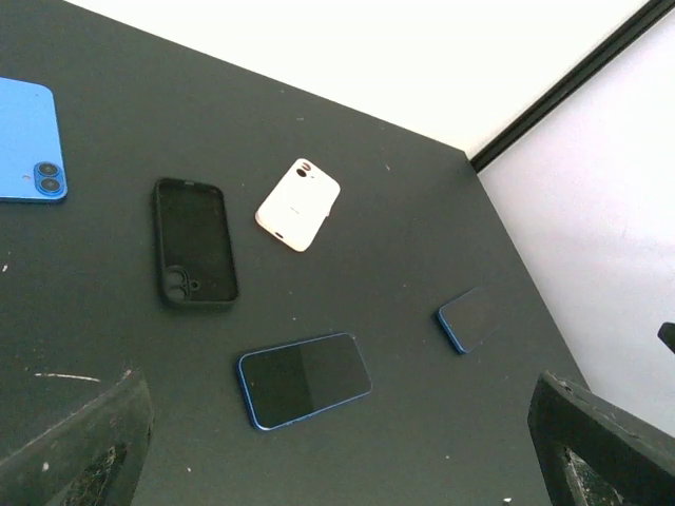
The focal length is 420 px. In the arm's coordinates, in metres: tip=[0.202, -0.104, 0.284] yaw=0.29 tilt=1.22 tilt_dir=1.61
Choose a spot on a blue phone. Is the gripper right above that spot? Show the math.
Blue phone: pixel (32, 158)
Going straight down, the gripper lands: below the image
Offset right in the image ≈ -0.163 m
Offset up in the image ≈ 0.270 m
Image right, in the arm's axes = (cos(yaw), sin(yaw)) = (cos(0.29), sin(0.29)) = (0.958, 0.286)
Image up, in the arm's axes = (-sin(yaw), cos(yaw)) = (-0.286, 0.958)
Move = offset right * image right + offset up * image up = -0.163 * (0.958, 0.286) + 0.270 * (-0.286, 0.958) = (-0.233, 0.212) m
New position = tip + move = (0.202, -0.104) + (-0.233, 0.212) = (-0.031, 0.108) m
Distance to move = sqrt((-0.233)^2 + 0.212^2) = 0.315 m
Lined up (within 0.02 m)? 0.315 >= 0.02, so no
